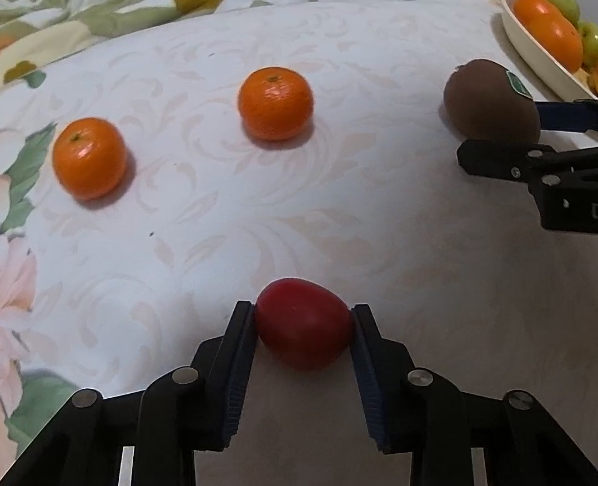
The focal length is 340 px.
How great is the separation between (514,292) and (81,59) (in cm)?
30.5

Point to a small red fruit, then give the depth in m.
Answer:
(305, 330), 0.104 m

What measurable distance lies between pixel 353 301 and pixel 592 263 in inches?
6.35

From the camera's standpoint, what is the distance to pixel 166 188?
5.83 inches

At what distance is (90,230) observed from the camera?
0.447 feet

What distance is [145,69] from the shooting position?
177 millimetres

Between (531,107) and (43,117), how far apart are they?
0.288 meters

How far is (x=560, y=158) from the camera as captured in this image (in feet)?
0.351

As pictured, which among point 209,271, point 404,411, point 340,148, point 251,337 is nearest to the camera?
point 404,411

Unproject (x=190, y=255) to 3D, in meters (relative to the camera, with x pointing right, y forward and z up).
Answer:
(-0.045, 0.137, -0.006)

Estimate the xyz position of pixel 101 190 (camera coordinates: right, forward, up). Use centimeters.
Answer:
(-8.8, 13.3, 2.3)

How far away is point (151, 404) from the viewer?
0.066 meters

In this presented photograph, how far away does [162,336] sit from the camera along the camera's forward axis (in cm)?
12.4

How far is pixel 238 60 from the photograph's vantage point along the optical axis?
0.184 meters

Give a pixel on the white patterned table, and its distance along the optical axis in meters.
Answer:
(362, 230), 0.149 meters

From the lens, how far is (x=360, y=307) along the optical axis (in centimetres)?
11.5

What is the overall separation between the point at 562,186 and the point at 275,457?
0.142 m

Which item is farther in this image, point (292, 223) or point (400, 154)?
point (400, 154)

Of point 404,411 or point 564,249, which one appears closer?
point 404,411
